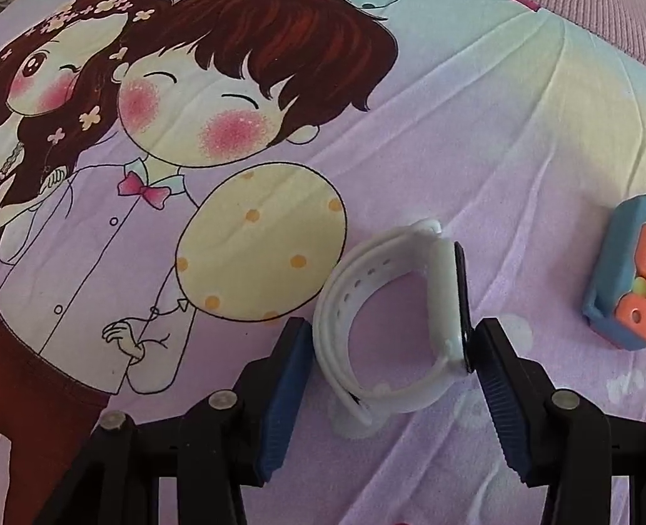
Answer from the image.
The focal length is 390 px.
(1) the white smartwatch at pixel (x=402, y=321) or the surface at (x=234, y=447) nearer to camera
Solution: the surface at (x=234, y=447)
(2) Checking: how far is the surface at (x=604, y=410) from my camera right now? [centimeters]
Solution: 11.4 cm
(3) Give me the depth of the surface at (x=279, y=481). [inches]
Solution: 4.3 in
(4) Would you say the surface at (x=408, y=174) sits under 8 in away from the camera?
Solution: yep
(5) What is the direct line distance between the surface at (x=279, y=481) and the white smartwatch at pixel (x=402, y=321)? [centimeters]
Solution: 6.9 cm
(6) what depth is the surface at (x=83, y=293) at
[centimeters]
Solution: 13.0 cm
